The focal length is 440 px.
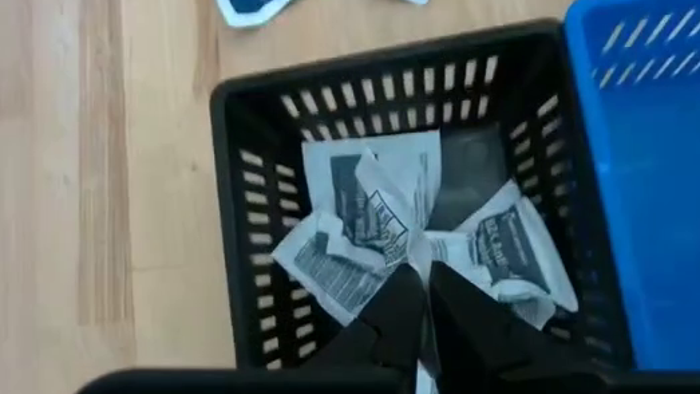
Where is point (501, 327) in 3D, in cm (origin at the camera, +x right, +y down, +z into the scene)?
(2.4, 2.1, 6.7)

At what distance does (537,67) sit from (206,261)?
149 mm

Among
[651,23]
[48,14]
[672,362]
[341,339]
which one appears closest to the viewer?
[341,339]

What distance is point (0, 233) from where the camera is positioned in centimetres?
20.7

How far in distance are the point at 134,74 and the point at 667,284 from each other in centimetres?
24.4

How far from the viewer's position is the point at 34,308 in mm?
198

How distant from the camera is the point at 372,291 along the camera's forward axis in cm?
15.1

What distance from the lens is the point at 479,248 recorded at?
14.9 cm

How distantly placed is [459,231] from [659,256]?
7.9cm

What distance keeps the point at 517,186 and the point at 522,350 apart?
11.5 cm

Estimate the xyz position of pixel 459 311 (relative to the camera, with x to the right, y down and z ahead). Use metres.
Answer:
(0.019, 0.020, 0.075)

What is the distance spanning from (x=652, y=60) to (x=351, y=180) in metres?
0.12

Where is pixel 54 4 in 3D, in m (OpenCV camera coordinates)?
(-0.146, -0.095, 0.222)

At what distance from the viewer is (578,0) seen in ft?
0.40

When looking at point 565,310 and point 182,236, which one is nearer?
point 565,310

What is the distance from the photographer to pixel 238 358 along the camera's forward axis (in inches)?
5.04

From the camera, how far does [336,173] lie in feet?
0.56

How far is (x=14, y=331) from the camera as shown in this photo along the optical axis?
198 mm

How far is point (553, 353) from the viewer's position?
0.06 meters

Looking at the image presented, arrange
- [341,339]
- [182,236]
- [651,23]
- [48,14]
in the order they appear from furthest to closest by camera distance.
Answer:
[48,14] → [182,236] → [651,23] → [341,339]

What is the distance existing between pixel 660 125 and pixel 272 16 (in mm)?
170

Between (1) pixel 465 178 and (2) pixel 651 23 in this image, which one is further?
(1) pixel 465 178

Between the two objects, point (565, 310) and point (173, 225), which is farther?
point (173, 225)
